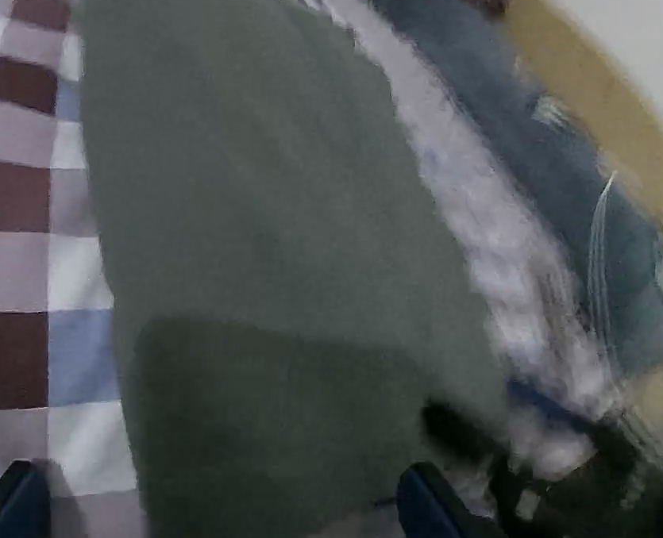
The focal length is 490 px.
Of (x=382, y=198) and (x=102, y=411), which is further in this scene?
(x=382, y=198)

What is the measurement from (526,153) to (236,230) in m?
0.755

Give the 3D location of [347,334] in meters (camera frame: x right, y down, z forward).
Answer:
(0.006, 0.024, 0.182)

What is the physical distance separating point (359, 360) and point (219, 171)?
8.6cm

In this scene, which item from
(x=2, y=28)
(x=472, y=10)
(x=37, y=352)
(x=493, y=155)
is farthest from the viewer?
(x=472, y=10)

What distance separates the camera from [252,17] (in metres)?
0.230

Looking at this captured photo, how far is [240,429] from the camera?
13.7 centimetres

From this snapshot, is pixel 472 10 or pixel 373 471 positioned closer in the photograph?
pixel 373 471

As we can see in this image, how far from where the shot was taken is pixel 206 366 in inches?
5.38

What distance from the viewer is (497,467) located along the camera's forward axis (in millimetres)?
157

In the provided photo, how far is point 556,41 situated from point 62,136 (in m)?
1.299

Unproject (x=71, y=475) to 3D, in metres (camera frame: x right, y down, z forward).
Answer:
(-0.062, 0.051, 0.101)

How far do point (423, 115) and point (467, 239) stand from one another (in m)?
0.261

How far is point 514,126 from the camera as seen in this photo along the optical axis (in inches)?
32.22

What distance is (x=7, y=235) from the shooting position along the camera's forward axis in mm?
112

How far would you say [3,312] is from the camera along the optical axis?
0.340 feet

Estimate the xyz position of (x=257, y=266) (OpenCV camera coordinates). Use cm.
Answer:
(-2.5, -0.1, 16.5)

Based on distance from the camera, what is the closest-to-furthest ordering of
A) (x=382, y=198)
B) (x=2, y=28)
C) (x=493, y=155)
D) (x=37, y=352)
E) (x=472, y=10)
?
(x=37, y=352)
(x=2, y=28)
(x=382, y=198)
(x=493, y=155)
(x=472, y=10)

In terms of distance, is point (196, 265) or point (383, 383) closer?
point (196, 265)

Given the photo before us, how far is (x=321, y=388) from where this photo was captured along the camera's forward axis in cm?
16.4

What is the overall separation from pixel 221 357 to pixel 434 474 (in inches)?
2.80

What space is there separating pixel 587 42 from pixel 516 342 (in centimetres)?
108.1

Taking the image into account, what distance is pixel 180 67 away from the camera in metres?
0.181
